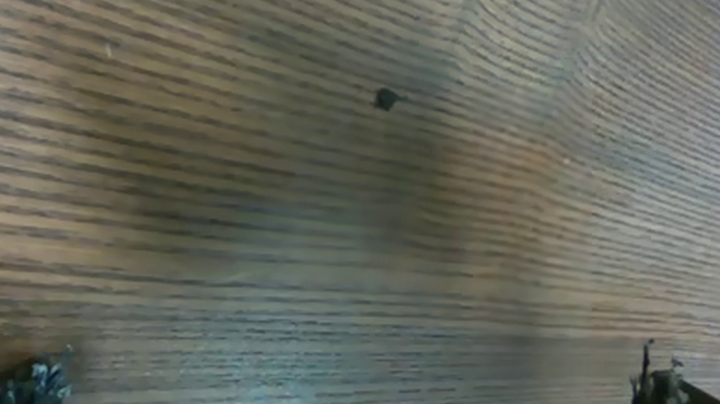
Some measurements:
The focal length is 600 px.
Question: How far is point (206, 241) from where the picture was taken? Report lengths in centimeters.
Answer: 11.1 cm

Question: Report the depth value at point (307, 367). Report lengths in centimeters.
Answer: 13.4 cm

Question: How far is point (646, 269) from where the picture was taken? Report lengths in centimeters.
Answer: 19.5 cm

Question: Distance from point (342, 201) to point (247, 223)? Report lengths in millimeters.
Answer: 21 mm

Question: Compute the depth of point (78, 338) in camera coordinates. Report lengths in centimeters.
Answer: 10.4 cm

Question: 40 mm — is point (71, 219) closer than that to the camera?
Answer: no

